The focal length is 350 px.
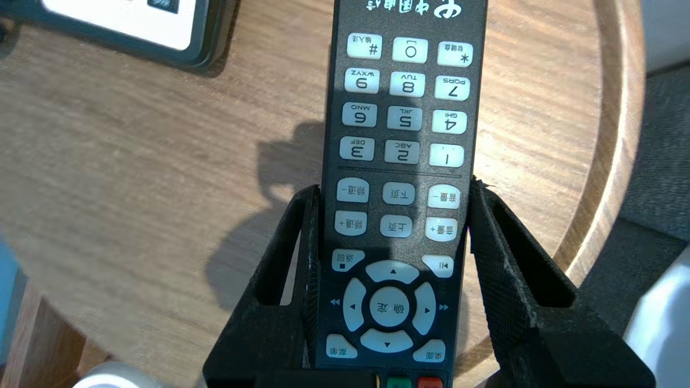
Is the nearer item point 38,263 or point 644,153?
point 38,263

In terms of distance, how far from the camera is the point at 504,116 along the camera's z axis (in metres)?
0.19

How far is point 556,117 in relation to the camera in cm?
18.8

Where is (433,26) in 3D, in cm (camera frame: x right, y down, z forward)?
(2.3, -4.5, 9.3)

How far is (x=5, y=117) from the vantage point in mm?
206

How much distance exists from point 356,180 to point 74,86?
0.20 m

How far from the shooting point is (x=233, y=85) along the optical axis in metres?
0.19

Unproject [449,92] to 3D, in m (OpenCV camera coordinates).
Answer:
(0.028, -0.028, 0.094)

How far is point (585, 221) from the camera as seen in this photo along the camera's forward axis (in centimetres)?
18.9

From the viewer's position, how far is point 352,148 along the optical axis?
0.312ft

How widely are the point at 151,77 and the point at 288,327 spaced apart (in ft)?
0.63

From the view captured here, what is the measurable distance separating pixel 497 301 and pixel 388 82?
0.06 meters

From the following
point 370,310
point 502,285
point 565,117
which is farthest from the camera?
point 565,117

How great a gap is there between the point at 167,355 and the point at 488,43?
0.27 meters

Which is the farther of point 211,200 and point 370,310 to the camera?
point 211,200

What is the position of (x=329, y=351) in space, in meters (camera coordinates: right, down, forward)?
(-0.005, 0.044, 0.097)

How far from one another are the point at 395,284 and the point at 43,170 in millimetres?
229

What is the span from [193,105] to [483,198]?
0.561ft

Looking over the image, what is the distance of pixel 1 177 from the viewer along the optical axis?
20.9cm

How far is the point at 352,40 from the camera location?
0.09 meters

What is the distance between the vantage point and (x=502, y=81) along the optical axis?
187 millimetres

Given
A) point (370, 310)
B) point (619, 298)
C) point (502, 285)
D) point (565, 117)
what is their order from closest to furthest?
point (502, 285), point (370, 310), point (565, 117), point (619, 298)
